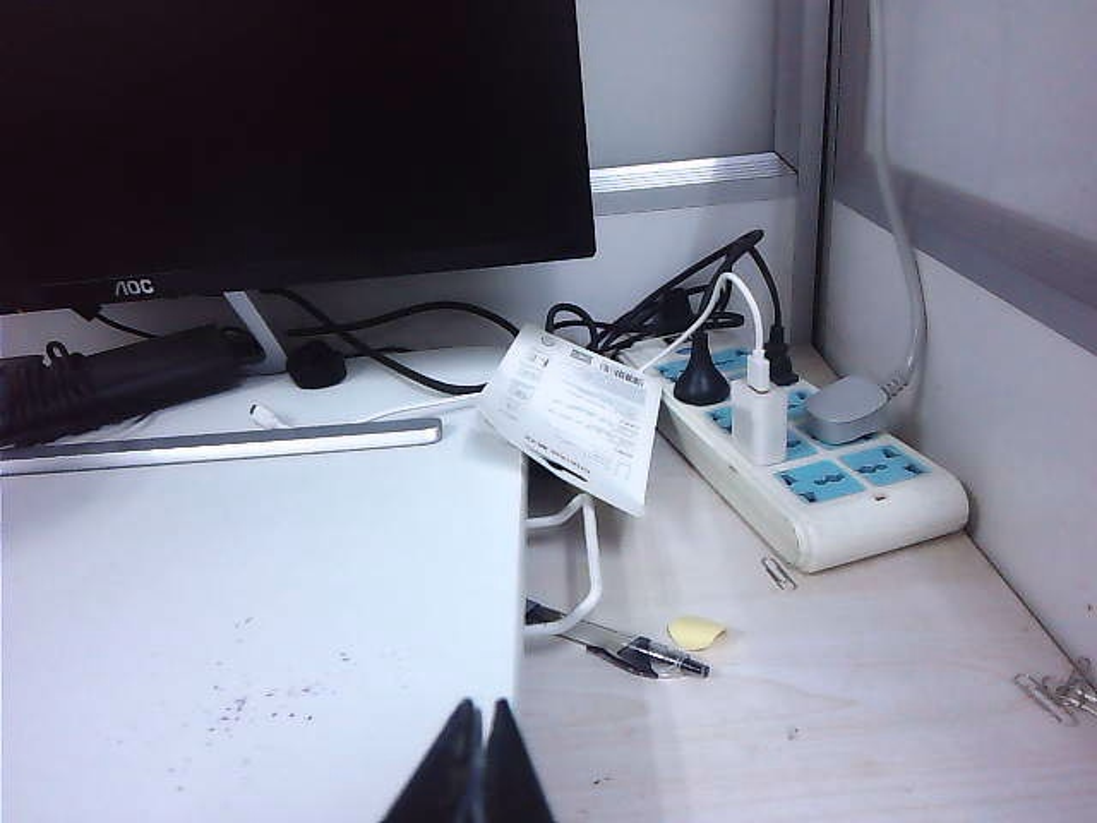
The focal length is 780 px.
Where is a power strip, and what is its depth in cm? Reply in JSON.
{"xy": [806, 465], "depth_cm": 43.7}
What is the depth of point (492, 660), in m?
0.289
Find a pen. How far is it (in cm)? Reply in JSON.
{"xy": [626, 648], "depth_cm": 36.9}
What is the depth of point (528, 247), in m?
0.451
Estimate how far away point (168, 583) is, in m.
0.349
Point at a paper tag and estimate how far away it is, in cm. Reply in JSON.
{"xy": [575, 417], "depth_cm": 47.3}
